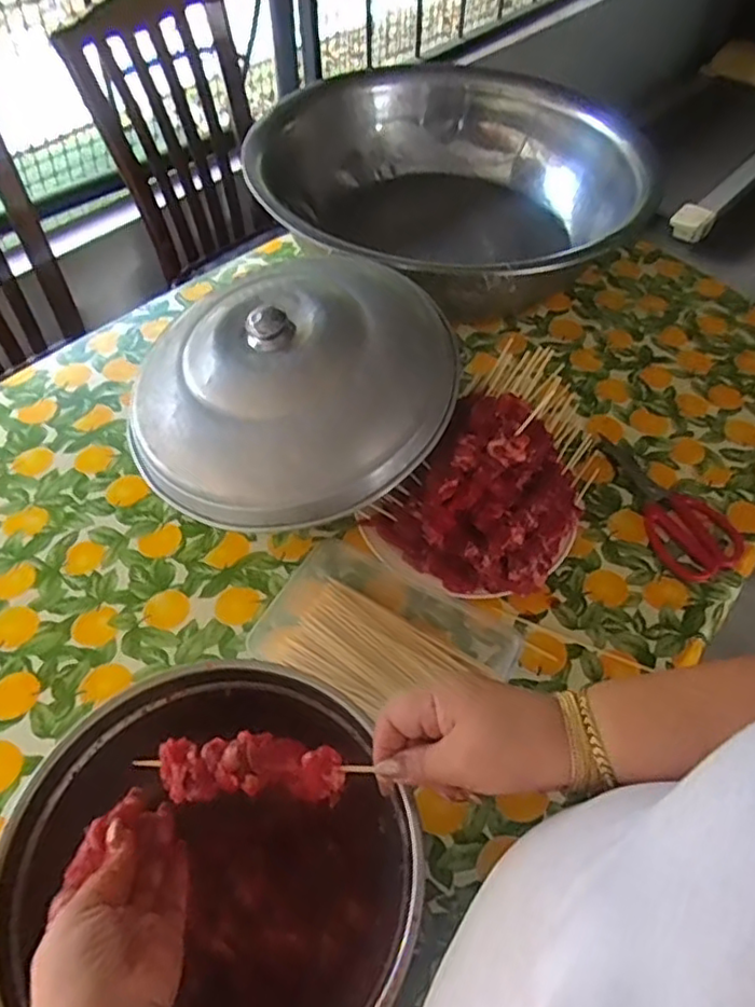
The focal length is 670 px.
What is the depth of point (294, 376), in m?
0.66
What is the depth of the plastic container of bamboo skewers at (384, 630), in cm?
67.7
